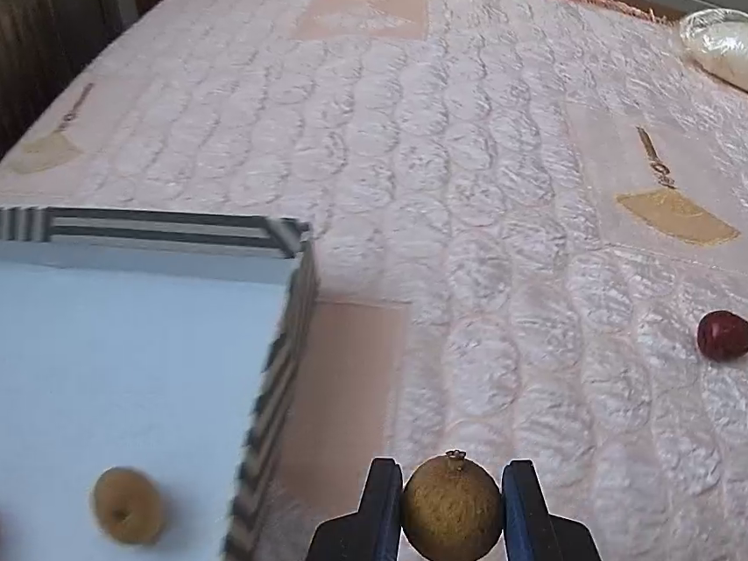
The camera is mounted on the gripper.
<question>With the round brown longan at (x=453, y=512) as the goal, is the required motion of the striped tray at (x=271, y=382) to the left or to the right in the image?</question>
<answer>Right.</answer>
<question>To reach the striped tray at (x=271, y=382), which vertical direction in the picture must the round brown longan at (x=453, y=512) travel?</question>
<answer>Up.</answer>
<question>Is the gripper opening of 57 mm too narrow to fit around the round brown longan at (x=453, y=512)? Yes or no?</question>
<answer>No.</answer>
